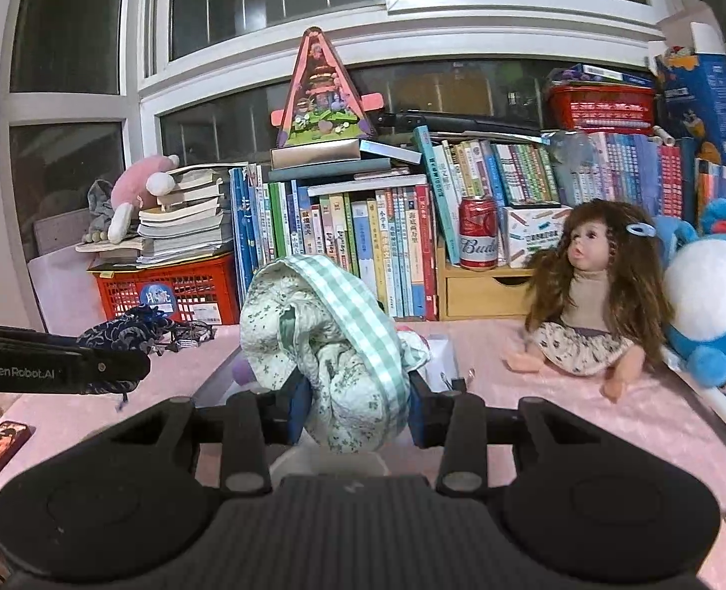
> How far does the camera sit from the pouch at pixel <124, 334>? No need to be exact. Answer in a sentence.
In camera coordinates, the pouch at pixel <124, 334> has a depth of 21 centimeters.
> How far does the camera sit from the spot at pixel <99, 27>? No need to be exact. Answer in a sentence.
In camera coordinates, the spot at pixel <99, 27> has a depth of 61 centimeters.
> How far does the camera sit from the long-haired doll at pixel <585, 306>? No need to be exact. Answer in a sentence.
In camera coordinates, the long-haired doll at pixel <585, 306> has a depth of 43 centimeters.
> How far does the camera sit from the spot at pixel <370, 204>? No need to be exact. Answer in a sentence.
In camera coordinates, the spot at pixel <370, 204> has a depth of 64 centimeters.
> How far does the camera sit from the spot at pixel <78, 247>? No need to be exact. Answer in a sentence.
In camera coordinates, the spot at pixel <78, 247> has a depth of 63 centimeters.
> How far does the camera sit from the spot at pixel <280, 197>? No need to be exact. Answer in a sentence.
In camera coordinates, the spot at pixel <280, 197> has a depth of 63 centimeters.
